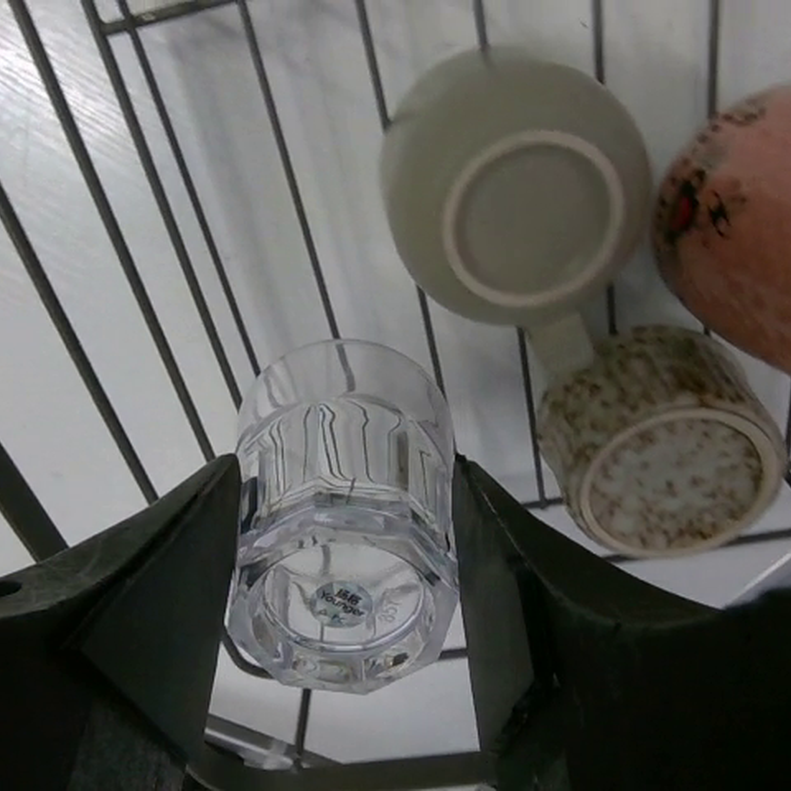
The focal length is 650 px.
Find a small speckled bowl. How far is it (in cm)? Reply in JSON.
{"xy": [664, 454], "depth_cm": 19.1}
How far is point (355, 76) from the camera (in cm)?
19.6
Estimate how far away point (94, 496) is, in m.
0.286
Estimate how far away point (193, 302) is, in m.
0.236
